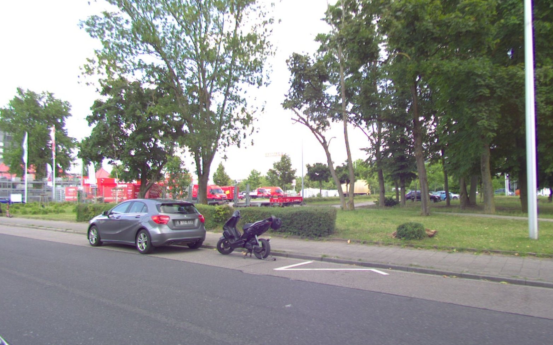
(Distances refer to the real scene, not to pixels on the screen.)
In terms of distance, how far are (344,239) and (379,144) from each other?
19206 mm

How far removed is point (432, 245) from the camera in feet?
28.9

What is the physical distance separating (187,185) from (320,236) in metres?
12.4

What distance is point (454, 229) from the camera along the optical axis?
11715 mm

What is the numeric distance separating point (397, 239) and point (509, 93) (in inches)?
343

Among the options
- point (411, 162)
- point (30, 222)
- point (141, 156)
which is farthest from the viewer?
point (141, 156)

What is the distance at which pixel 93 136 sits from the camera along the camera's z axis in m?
27.3

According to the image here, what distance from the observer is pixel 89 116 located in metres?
28.9

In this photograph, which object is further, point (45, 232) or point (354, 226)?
point (45, 232)

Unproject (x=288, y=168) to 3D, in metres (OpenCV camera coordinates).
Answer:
(1.46, -0.49, 41.96)

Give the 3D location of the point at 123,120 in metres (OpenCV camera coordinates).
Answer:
(-13.18, -4.34, 31.34)

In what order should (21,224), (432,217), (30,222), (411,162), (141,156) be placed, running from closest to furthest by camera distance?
(432,217) → (21,224) → (30,222) → (411,162) → (141,156)

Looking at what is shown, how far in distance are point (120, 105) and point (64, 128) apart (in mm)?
57603

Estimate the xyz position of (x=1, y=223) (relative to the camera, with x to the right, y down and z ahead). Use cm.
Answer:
(-1658, 301, 2220)

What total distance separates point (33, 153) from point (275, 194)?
51.3 metres

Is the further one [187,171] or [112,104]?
[112,104]

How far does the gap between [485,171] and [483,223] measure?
4.92 m

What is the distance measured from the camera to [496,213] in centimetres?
1701

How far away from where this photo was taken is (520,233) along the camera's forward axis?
1021 centimetres

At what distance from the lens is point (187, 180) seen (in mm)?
21671

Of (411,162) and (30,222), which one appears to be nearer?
(30,222)

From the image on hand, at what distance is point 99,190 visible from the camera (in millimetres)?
49214

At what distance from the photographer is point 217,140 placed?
83.5 feet
